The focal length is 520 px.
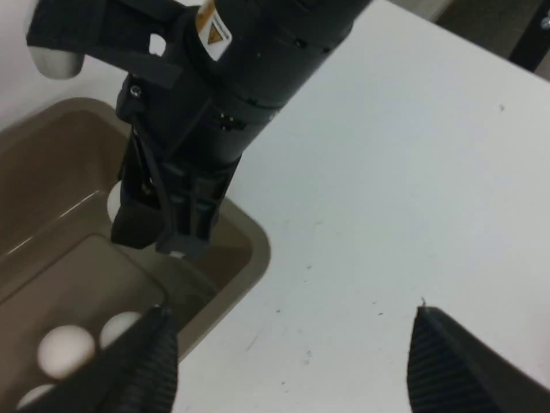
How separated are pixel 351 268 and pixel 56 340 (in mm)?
261

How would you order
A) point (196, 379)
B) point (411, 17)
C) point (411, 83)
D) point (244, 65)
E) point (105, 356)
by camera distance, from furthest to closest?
point (411, 17)
point (411, 83)
point (196, 379)
point (244, 65)
point (105, 356)

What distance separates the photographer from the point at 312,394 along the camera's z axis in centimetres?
42.8

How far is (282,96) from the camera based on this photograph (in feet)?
0.828

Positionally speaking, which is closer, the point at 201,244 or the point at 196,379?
the point at 201,244

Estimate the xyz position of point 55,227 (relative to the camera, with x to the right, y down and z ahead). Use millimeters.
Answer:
(-203, 20, 486)

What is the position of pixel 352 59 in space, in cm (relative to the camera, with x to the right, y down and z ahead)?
(9.7, -18.4, 65.5)

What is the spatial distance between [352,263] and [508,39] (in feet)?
5.880

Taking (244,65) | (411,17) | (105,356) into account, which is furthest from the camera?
(411,17)

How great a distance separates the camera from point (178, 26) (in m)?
0.251

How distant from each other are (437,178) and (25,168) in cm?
40.4

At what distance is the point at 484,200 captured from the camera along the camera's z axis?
1.823ft

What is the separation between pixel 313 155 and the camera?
56.5 centimetres

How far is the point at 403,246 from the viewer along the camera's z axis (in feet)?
1.686

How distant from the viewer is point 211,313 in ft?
1.206

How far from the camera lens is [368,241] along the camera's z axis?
51.3 centimetres

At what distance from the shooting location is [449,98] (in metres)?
0.635

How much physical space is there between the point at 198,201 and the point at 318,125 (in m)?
0.341

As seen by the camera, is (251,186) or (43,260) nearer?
(43,260)

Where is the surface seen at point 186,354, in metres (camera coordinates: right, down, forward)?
(-0.060, 0.100, 0.352)

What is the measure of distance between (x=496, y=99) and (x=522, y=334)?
11.97 inches

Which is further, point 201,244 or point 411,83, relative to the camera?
point 411,83

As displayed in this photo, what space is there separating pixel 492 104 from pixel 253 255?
1.332 feet
